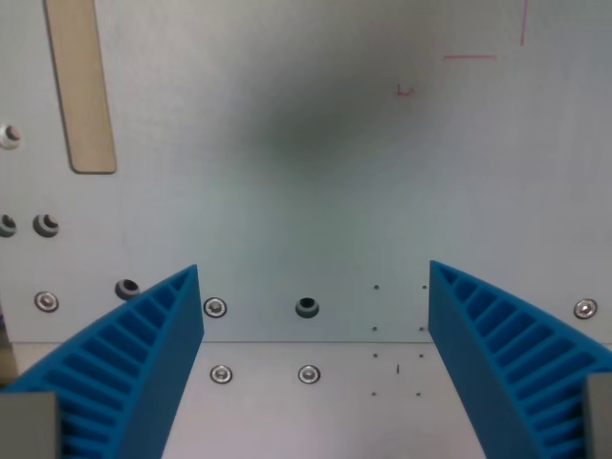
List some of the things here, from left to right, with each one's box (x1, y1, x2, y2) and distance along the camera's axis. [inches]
1. metal screw: [34, 292, 58, 313], 17.4 in
2. metal screw: [204, 297, 227, 318], 17.4 in
3. metal screw: [210, 365, 232, 384], 18.4 in
4. metal screw: [298, 365, 320, 384], 18.4 in
5. metal screw: [574, 298, 598, 319], 17.6 in

